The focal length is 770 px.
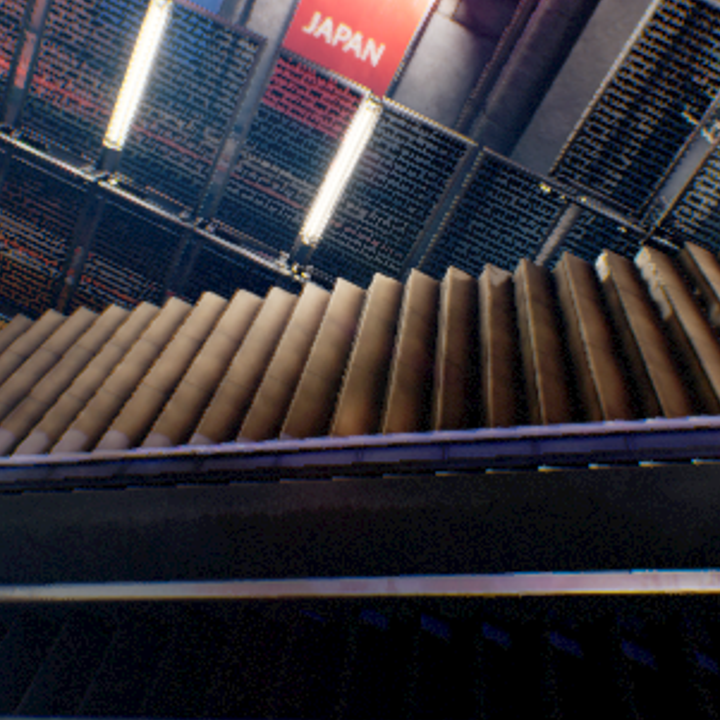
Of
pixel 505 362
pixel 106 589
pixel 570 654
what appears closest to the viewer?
pixel 570 654

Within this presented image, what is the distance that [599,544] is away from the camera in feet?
16.2

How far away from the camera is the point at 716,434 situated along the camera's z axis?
472cm

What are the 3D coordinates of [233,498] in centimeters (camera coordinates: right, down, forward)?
(-82, 85, 518)

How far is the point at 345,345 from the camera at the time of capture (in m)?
8.05

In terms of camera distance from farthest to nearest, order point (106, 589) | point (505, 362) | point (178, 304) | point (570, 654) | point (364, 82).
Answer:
point (364, 82), point (178, 304), point (505, 362), point (106, 589), point (570, 654)

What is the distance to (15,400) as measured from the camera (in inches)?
325

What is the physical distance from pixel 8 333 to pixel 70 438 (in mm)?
3165

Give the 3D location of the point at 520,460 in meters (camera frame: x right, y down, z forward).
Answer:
(0.96, 0.56, 4.73)

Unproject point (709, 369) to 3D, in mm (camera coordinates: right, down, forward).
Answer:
(2817, 34, 6278)

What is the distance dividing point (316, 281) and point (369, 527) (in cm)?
471

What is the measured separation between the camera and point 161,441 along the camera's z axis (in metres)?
6.99

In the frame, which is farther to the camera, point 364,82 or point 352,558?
point 364,82

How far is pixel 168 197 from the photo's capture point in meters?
9.14

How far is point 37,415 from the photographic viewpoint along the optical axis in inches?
312

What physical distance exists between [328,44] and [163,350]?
1022 cm

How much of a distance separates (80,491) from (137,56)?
205 inches

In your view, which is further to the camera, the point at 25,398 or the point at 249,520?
the point at 25,398

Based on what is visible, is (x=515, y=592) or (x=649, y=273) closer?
(x=515, y=592)

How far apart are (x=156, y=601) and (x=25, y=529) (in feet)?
3.42

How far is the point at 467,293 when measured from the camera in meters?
8.48

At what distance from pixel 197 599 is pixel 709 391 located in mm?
4134

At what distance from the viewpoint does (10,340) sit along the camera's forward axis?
9.60 m
